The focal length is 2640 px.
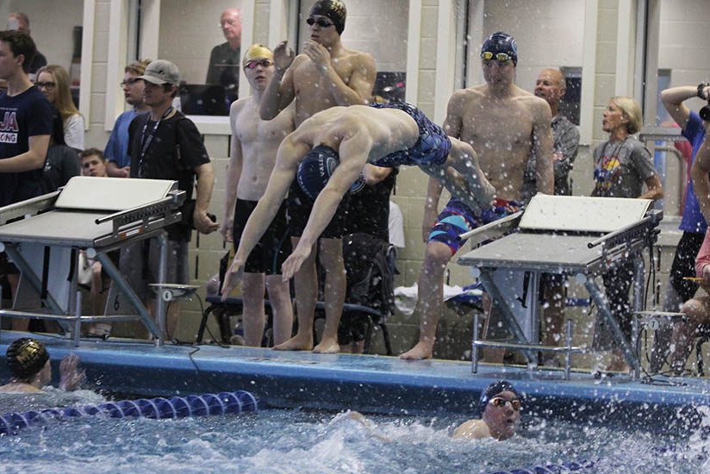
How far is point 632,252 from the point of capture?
44.3 feet

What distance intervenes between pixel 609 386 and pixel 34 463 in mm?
3355

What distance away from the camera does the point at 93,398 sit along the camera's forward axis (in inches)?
523

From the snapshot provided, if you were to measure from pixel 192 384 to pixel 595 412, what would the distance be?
2404 mm

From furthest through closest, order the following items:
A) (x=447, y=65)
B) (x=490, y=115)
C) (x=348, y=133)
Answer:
(x=447, y=65), (x=490, y=115), (x=348, y=133)

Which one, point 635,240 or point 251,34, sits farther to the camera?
point 251,34

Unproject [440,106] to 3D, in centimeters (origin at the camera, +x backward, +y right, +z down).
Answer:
(-1886, 61, -93)

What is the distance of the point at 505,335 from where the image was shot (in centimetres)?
1391

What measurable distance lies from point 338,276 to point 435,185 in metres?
0.83

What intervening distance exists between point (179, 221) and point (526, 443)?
167 inches

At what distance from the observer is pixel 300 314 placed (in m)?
14.8

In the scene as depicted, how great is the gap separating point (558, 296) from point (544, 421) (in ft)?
7.03

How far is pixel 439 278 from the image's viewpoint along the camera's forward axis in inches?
558

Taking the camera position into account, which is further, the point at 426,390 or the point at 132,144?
the point at 132,144

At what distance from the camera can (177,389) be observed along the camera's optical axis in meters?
13.9

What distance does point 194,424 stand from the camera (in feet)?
39.6

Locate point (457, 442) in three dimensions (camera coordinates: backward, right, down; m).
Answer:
(-11.47, 0.44, 0.89)

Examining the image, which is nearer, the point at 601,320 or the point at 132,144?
the point at 601,320

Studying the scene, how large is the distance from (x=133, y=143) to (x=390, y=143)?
4.30 meters

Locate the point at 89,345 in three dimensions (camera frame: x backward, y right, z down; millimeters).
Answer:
(-14631, -1475, 600)

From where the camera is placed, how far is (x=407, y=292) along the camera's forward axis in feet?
60.1

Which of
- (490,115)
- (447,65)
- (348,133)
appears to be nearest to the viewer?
(348,133)

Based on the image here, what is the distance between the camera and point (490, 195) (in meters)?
14.1
